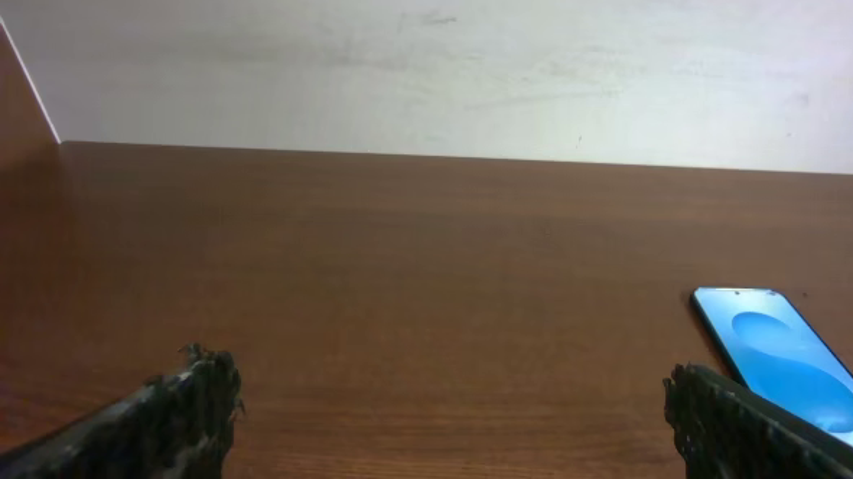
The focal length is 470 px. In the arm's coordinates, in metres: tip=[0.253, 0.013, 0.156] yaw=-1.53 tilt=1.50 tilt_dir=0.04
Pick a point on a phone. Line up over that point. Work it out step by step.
Phone: at (784, 364)
Going straight down, the gripper lands: below the picture
Offset right in the picture ~ 0.224 m
Offset up in the picture ~ 0.162 m
Picture right, in the arm's axes = (cos(yaw), sin(yaw)) = (cos(-1.53), sin(-1.53)) = (0.041, -0.999)
Picture up, in the arm's axes = (-sin(yaw), cos(yaw)) = (0.999, 0.041)
Move = offset right * picture right + offset up * picture up = 0.224 * (0.041, -0.999) + 0.162 * (0.999, 0.041) = (0.171, -0.217) m
New position = tip + move = (0.253, 0.013) + (0.171, -0.217) = (0.424, -0.204) m
Distance to move = sqrt(0.171**2 + (-0.217)**2) = 0.276 m
Lined up before the move (within 0.02 m)? 0.276 >= 0.02, so no
